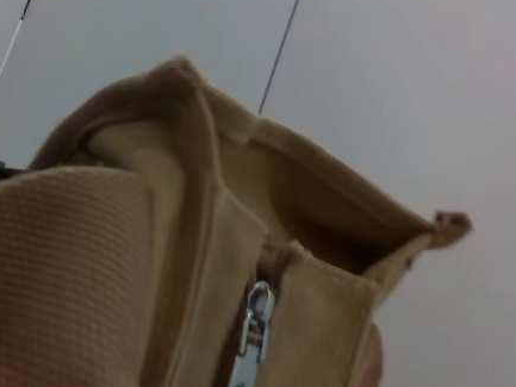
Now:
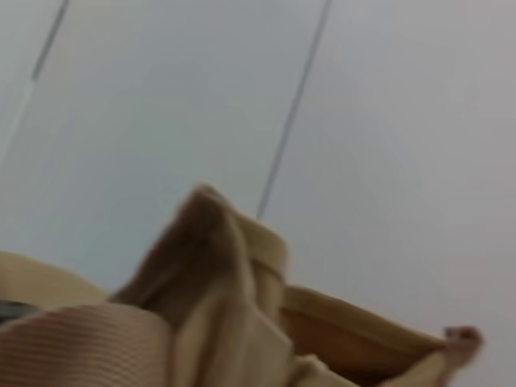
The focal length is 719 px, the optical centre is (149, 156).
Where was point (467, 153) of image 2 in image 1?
[457, 79]
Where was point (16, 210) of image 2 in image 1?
[5, 145]
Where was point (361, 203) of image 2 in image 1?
[349, 132]
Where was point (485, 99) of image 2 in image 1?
[477, 25]
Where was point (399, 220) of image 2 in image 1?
[387, 149]
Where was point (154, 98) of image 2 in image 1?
[143, 30]
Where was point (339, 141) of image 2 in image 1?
[328, 70]
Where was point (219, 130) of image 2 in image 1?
[209, 61]
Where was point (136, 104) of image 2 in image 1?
[125, 36]
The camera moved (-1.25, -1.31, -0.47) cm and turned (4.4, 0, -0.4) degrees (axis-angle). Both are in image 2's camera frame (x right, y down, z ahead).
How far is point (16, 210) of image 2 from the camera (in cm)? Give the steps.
In image 1: (5, 145)
Lens distortion: small
With the camera's turn undone = (5, 145) rotated by (-4.4, 0, 0.4) degrees = (5, 199)
Shift in x = 5 - 16 = -11 px
Pixels from centre = 5 - 149 = -144 px
Depth = (focal length * move right - pixels from centre * move ahead) / shift = (719 * (-1.25) - (-144) * (-0.47)) / (-11) = (-898.75 - 67.68) / (-11) = -966.43 / (-11) = 87.9 cm
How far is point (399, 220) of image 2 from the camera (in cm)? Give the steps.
In image 1: (387, 149)
Lens distortion: small
With the camera's turn undone = (387, 149) rotated by (-4.4, 0, 0.4) degrees = (387, 206)
Shift in y = 206 - 220 = -14 px
Pixels from centre = 206 - 156 = 50 px
Depth = (focal length * move down - pixels from centre * move ahead) / shift = (719 * (-1.31) - 50 * (-0.47)) / (-14) = (-941.89 - (-23.5)) / (-14) = -918.39 / (-14) = 65.6 cm
